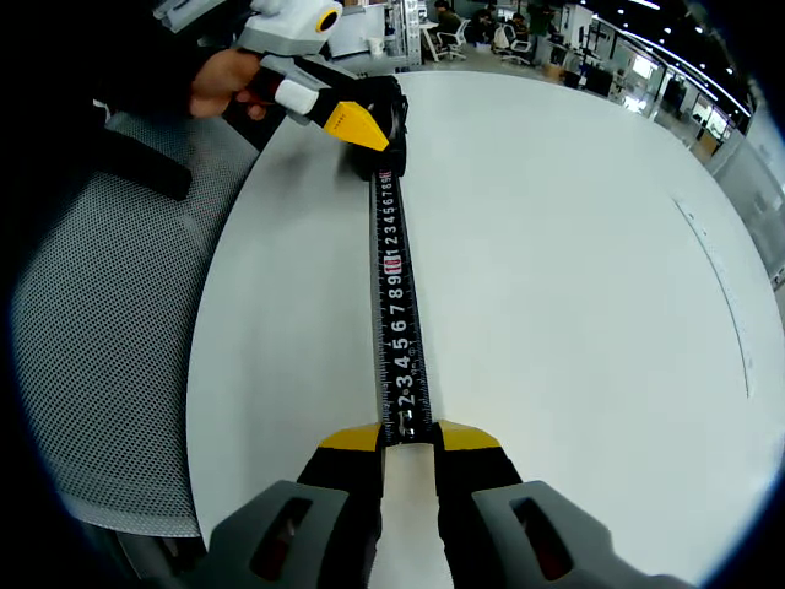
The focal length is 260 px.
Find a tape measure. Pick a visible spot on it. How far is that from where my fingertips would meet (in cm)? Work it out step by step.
Where the fingertips would meet: pixel (410, 421), depth: about 12.5 cm
Tape measure: pixel (401, 377), depth: about 12.4 cm
Forward = object depth - fingertip depth = 12.4 - 12.5 = -0.1 cm
Right of the fingertips: about -0.4 cm
Down from the fingertips: about -2.5 cm
Distance = sqrt(forward^2 + right^2 + down^2) = sqrt((-0.1)^2 + (-0.4)^2 + (-2.5)^2) = 2.5 cm
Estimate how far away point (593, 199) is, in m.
0.195
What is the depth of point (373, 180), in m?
0.191
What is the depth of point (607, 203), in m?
0.193
